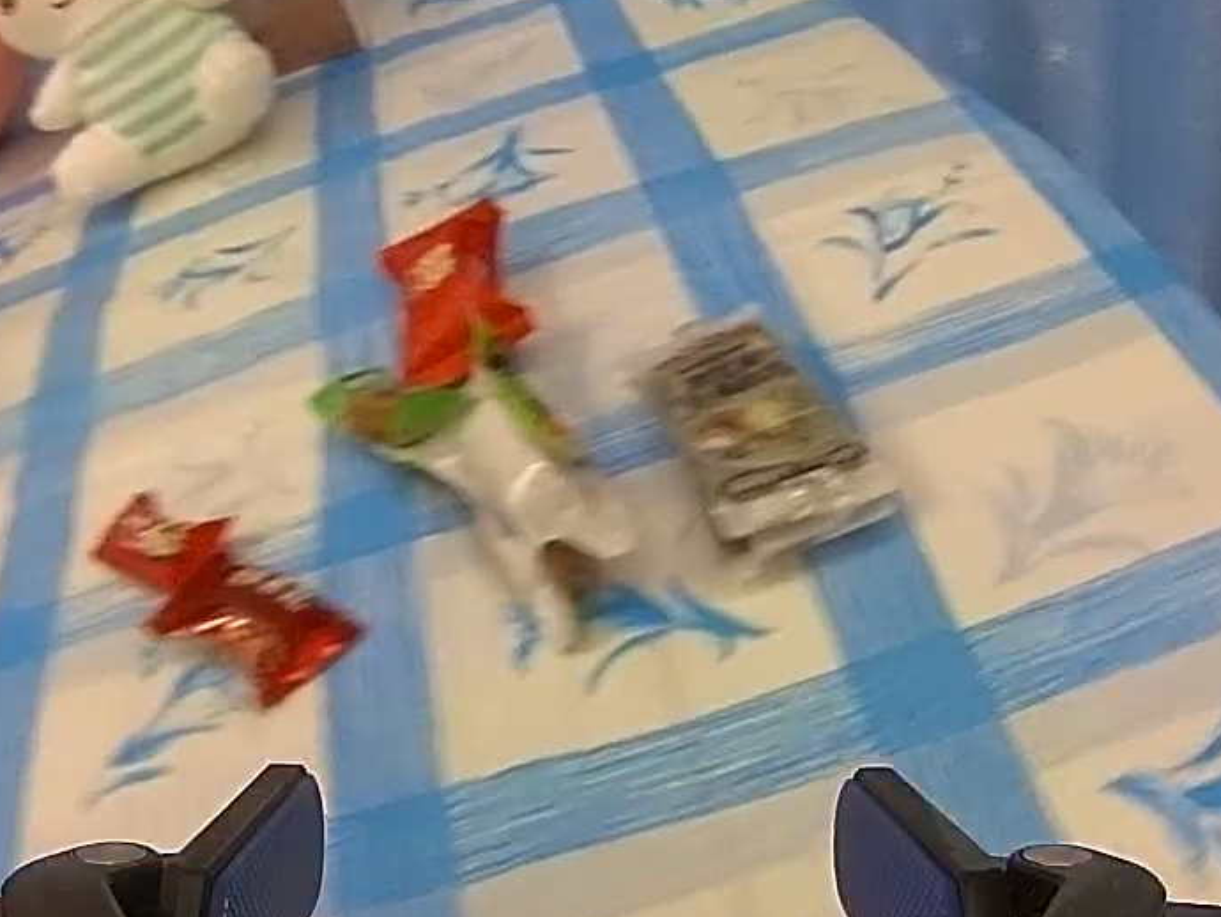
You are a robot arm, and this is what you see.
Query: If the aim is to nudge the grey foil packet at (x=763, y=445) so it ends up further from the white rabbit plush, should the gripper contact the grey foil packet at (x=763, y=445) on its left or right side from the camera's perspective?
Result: left
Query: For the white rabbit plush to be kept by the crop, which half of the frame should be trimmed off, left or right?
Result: right
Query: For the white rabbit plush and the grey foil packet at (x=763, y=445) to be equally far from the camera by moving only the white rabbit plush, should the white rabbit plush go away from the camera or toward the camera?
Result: toward the camera
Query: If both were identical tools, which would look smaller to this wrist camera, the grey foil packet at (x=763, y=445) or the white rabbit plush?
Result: the white rabbit plush
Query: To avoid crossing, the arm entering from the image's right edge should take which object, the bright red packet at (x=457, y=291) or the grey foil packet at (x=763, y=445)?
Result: the grey foil packet
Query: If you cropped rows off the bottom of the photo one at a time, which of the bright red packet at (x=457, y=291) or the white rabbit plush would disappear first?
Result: the bright red packet
